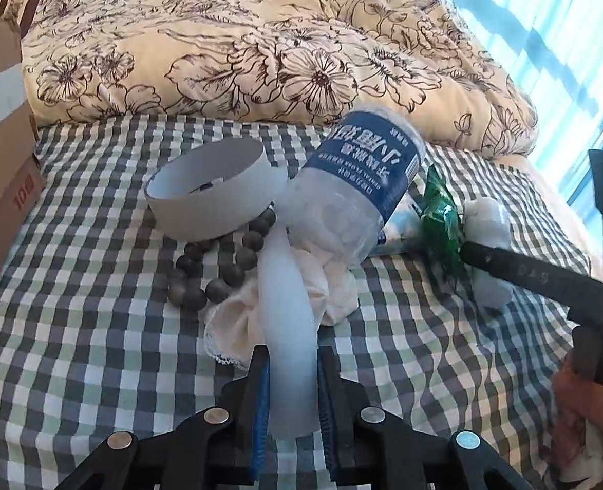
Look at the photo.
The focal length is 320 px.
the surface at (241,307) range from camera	0.15 m.
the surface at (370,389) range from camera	0.15 m.
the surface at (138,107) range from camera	0.27 m.
